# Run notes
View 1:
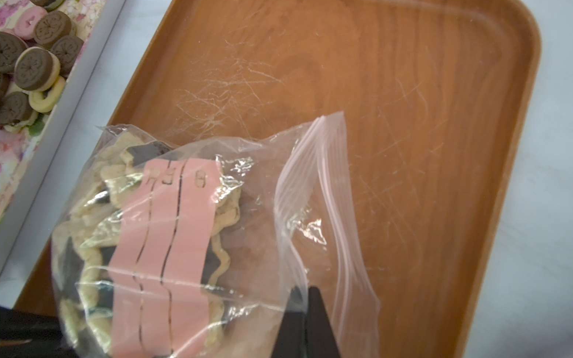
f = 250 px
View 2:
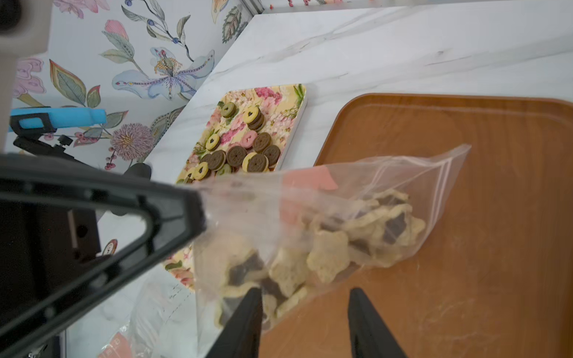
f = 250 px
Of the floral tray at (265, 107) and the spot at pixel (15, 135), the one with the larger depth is the spot at pixel (15, 135).
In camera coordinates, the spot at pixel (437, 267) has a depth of 7in.
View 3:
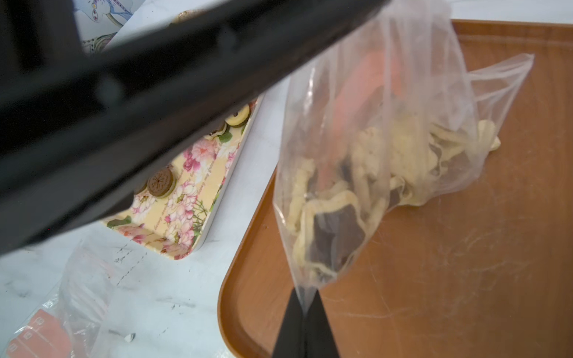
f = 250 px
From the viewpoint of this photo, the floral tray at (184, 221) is 10in away.
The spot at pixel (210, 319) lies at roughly 9in from the camera.
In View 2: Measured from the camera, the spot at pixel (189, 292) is 13in away.
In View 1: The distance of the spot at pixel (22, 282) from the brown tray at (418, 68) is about 11in.
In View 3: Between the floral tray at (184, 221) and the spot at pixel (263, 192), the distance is 3in.
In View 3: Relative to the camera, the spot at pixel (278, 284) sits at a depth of 8in.
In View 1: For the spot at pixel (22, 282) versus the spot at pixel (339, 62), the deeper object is the spot at pixel (22, 282).
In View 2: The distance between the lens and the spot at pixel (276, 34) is 20in.
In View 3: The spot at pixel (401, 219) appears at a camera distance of 7in.
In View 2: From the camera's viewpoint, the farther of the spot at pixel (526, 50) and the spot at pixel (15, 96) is the spot at pixel (15, 96).
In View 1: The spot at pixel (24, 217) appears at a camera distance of 8in.
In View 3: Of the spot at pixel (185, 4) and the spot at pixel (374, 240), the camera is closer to the spot at pixel (374, 240).
